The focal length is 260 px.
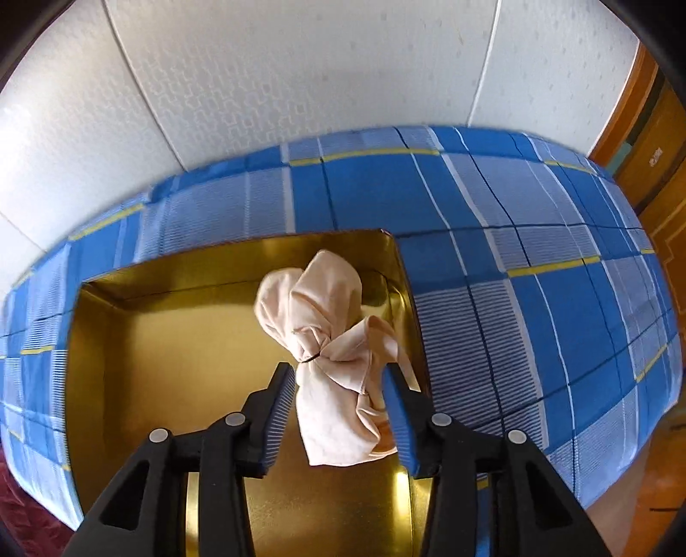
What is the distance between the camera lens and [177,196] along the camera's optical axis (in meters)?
0.261

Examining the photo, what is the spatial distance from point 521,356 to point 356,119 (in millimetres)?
332

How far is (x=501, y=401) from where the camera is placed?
0.562ft

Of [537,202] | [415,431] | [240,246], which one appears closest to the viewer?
[415,431]

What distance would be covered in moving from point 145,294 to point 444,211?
309 mm

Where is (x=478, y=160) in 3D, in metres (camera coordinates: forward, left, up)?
(0.264, -0.179, 0.171)

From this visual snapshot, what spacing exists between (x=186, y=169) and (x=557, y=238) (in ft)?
1.592

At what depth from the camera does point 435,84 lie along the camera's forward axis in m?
0.245

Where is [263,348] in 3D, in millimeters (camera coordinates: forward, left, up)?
(199, 56, -40)

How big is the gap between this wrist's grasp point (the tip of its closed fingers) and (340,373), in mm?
4

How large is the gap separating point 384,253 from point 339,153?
0.534 feet

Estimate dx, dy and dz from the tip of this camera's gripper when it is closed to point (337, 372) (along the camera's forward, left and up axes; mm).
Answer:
(2, 0, -2)

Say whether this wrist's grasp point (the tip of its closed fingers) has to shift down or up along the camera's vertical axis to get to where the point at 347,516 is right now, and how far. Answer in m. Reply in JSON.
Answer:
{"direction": "down", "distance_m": 0.131}

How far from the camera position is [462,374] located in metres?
0.184

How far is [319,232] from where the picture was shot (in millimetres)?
169

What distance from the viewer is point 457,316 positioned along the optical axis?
0.658ft

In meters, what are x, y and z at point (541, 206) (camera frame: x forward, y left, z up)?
(0.237, -0.252, 0.110)

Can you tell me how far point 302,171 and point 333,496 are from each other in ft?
1.009

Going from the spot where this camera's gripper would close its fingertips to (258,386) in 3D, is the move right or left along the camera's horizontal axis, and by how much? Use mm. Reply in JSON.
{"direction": "left", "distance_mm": 60}

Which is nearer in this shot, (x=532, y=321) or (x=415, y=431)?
(x=415, y=431)

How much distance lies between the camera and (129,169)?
0.257 meters

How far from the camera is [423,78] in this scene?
237 mm

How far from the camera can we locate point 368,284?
0.664ft

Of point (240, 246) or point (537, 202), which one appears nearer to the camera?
point (240, 246)

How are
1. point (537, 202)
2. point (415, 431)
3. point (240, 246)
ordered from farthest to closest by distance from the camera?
point (537, 202) > point (240, 246) > point (415, 431)

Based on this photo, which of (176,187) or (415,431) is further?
(176,187)

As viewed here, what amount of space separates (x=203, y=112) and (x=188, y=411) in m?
0.323
